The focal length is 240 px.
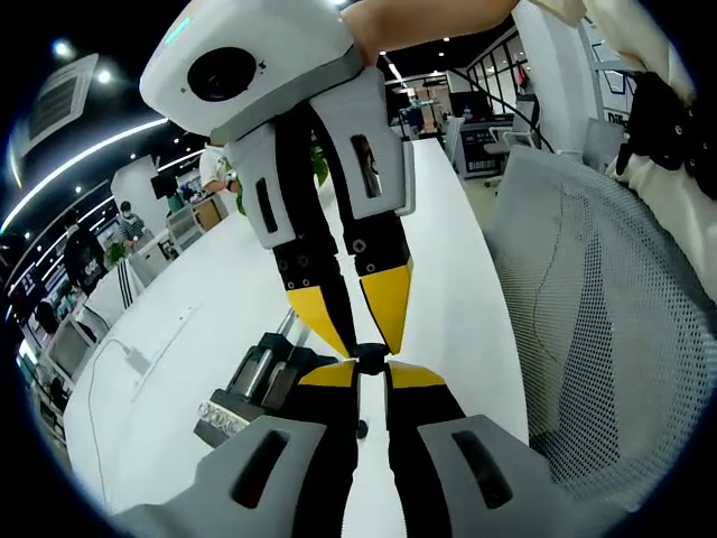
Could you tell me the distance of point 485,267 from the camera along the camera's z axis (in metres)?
0.30

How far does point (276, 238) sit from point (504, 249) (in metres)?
0.31

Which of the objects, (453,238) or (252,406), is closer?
(252,406)

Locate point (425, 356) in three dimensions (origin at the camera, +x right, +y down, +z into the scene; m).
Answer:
(0.059, 0.096, 0.218)

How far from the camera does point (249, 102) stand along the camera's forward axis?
67 mm

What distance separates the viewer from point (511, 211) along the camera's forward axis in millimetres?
292

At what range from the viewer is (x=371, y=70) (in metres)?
0.07

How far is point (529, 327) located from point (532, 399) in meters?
0.08

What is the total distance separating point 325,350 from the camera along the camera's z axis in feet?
0.85

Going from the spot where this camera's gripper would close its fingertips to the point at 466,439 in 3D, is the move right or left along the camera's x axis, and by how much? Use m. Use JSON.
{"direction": "right", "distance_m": 0.025}

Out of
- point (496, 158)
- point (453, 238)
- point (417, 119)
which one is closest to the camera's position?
point (453, 238)

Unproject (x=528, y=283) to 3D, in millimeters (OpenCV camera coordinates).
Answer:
(191, 26, 232)

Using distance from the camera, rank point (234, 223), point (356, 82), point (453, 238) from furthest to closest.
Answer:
point (234, 223) > point (453, 238) > point (356, 82)

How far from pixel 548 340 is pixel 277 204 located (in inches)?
10.12

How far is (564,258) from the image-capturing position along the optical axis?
18.4 cm

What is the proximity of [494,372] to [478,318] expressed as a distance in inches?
2.76

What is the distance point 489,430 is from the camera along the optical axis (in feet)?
0.15

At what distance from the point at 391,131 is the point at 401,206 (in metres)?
0.03

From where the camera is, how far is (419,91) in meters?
4.57

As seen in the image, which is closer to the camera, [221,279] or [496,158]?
[221,279]

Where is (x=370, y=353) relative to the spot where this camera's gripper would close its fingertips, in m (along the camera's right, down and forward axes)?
(-0.001, -0.011, 0.001)

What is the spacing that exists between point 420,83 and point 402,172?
6.34 metres

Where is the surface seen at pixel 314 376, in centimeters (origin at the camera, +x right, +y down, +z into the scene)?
(-2.2, 4.8, 8.9)

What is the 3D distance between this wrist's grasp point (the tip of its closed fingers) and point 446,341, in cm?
13.8

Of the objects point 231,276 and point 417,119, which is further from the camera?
point 417,119

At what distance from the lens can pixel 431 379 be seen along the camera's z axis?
0.09m

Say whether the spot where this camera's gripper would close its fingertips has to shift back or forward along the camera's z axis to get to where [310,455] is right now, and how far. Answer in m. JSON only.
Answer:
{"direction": "back", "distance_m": 0.074}
